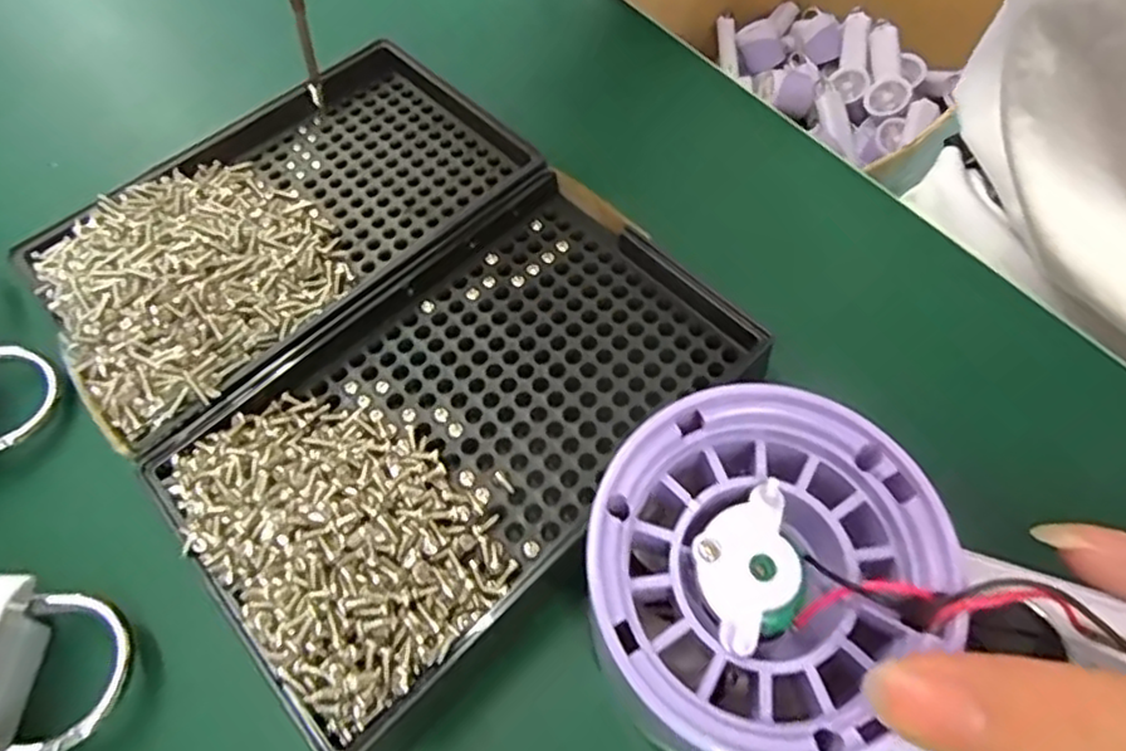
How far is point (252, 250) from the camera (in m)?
0.21
